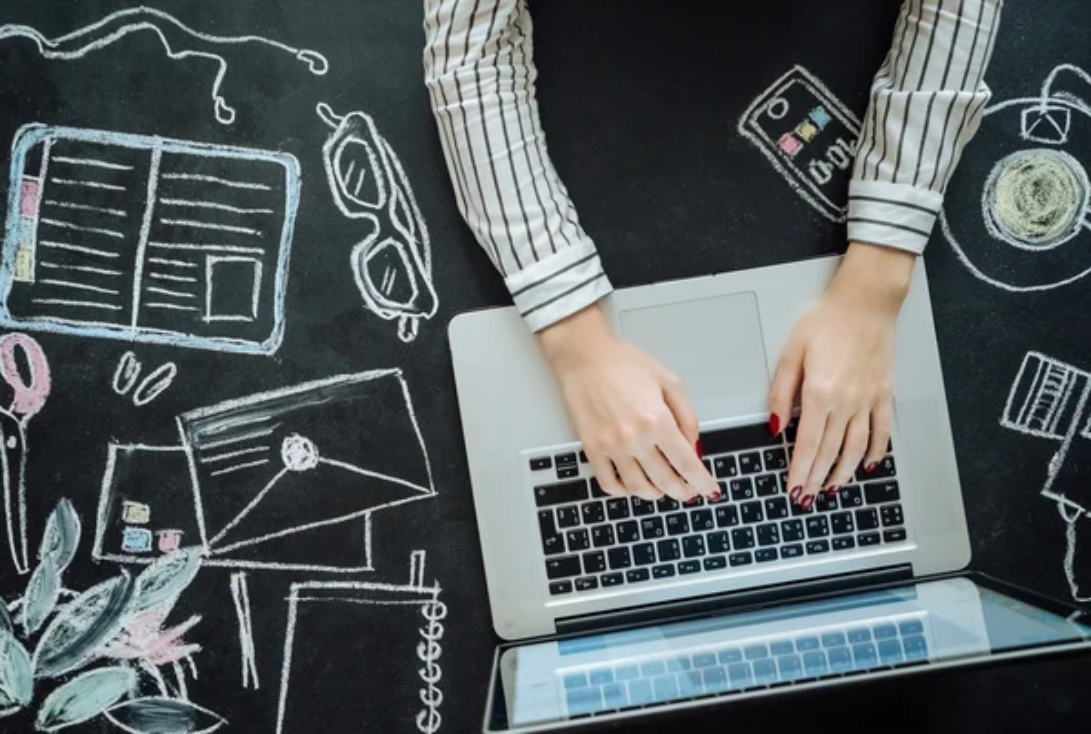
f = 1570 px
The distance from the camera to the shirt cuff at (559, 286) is 116 centimetres.
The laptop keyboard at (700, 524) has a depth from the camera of 118 centimetres.
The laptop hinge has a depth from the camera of 118 centimetres.
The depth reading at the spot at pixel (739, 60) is 125 centimetres.
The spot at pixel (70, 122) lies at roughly 125 centimetres from the camera.
